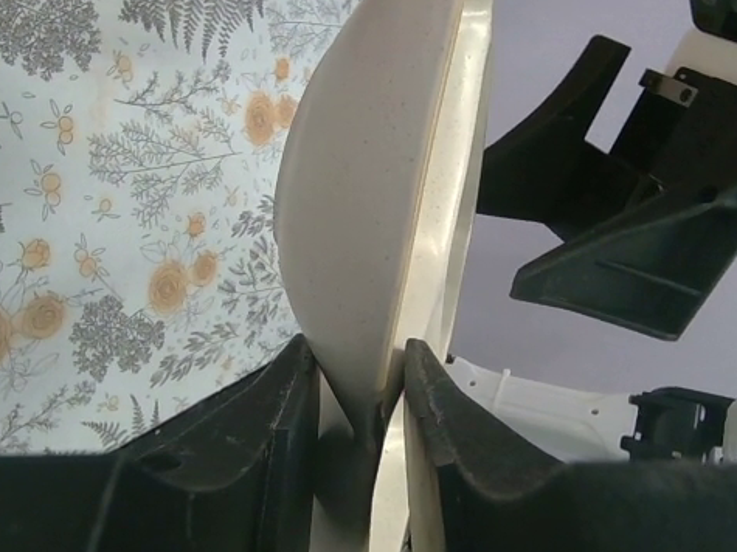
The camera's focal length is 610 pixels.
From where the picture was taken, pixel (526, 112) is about 33 in away.
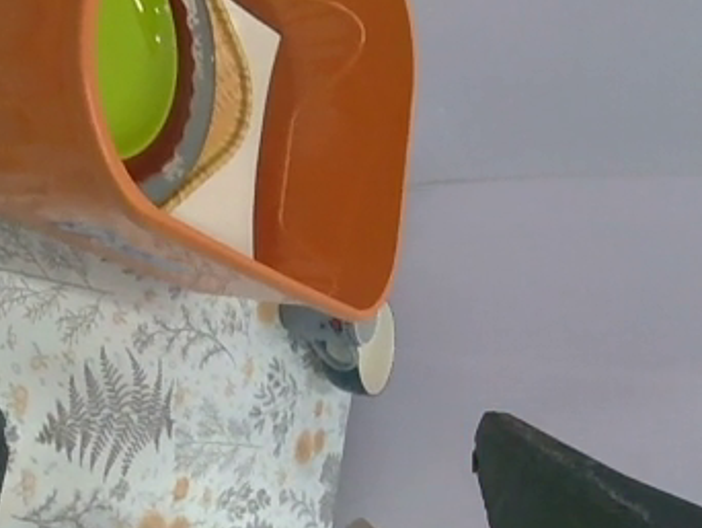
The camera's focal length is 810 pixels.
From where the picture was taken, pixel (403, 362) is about 41 in away.
